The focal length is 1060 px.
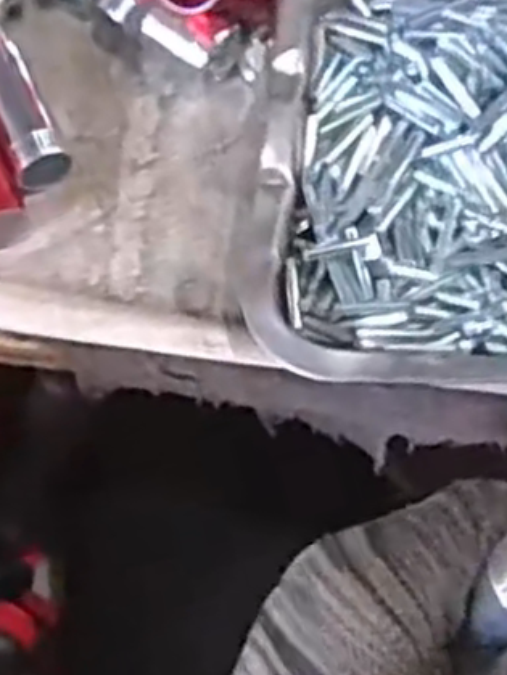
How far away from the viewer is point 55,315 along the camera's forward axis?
1.305 feet

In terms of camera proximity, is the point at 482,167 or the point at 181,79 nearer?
the point at 482,167

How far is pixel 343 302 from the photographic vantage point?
391mm

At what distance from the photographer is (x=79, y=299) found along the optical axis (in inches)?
15.91

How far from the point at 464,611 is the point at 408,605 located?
0.02 meters

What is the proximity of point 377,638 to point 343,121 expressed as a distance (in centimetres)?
21.8

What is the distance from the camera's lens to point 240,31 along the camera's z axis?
43.8cm

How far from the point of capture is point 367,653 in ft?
0.86

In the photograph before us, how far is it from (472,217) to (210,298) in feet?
0.34

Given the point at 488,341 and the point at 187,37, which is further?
the point at 187,37

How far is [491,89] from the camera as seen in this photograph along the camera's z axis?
0.41 m

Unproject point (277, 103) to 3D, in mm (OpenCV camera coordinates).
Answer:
(9, -90, 405)

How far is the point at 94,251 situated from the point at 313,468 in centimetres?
24.7

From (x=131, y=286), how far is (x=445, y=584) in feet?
0.62

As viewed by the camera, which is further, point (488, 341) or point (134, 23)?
point (134, 23)

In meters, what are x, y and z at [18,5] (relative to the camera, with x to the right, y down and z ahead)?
(-0.100, -0.141, 0.448)

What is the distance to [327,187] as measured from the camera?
0.40 m

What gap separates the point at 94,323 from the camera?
1.302 ft

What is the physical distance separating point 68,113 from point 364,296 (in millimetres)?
150

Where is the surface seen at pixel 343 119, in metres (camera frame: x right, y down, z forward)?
(0.035, -0.085, 0.412)

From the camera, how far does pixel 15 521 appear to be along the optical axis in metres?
0.55
